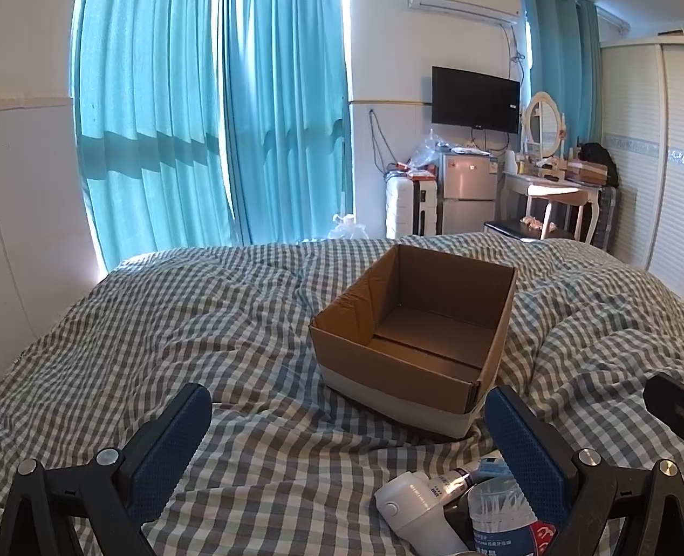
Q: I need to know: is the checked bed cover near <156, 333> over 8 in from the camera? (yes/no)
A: yes
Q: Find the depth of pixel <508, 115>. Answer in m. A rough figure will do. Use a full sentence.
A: From where the picture was taken, pixel <508, 115> is about 2.07 m away.
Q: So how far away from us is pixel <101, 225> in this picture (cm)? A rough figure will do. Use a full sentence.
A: The camera sees pixel <101, 225> at a depth of 91 cm.
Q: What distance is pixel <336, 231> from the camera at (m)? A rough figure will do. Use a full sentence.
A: Looking through the camera, pixel <336, 231> is about 1.88 m away.
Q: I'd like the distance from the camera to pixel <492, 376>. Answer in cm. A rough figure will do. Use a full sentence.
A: Seen from the camera, pixel <492, 376> lies at a depth of 32 cm.
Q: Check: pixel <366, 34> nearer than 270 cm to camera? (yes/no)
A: yes
